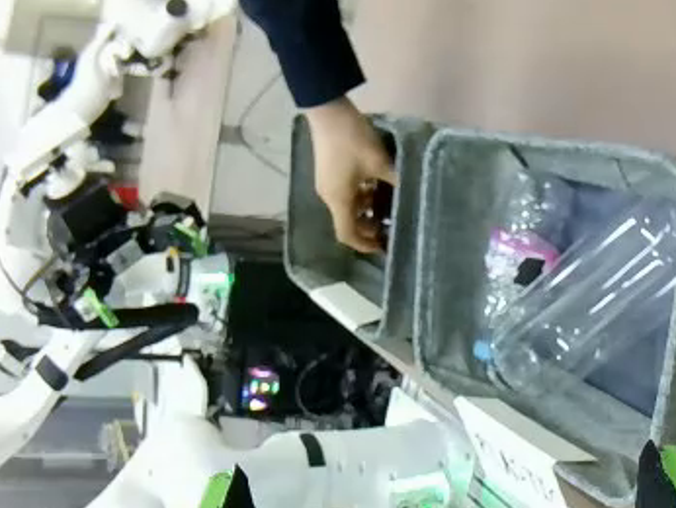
Need depth of the spot at (647, 118) from the camera. Round it. Don't use digits.

fifty-two centimetres

Estimate the camera's range to the spot at (544, 26). Round it. Don't use digits.

sixty-four centimetres

How far back from the lens is the spot at (192, 364)? Round it. Don't use digits.

one hundred ninety-eight centimetres

Is the camera more than 200 centimetres away from the spot at (387, 20)? Write 1 for yes and 0 for no.

0

Distance of the spot at (596, 77) from camera < 20 centimetres? Write 1 for yes and 0 for no.

0

Which is at a greater distance from the camera, the spot at (413, 473) or the spot at (614, 411)?

the spot at (413, 473)

I'm wondering how far the spot at (614, 411) is from the spot at (544, 26). Round it. Don't use digits.

thirty-seven centimetres

How far is the spot at (192, 364) located from the spot at (413, 473)? Round it. Don't use digits.

one hundred eighteen centimetres

